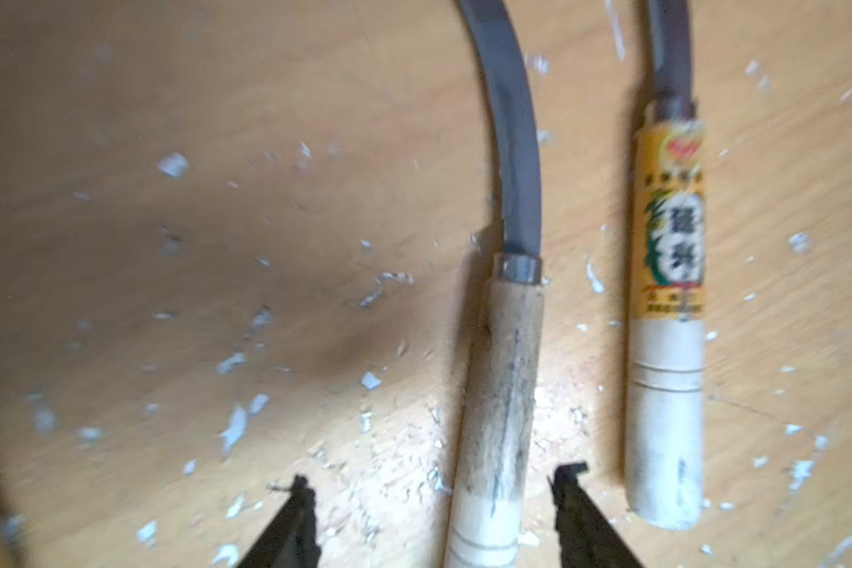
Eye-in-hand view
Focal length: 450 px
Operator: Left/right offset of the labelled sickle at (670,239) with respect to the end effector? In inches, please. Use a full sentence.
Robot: The lateral offset of the labelled sickle at (670,239) from the gripper fingertips is 3 in right.
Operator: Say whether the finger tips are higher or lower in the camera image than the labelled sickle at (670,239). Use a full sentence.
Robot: The finger tips are lower in the camera image.
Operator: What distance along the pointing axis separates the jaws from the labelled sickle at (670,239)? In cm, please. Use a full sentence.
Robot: The gripper's remaining advance to be level with the labelled sickle at (670,239) is 7 cm.
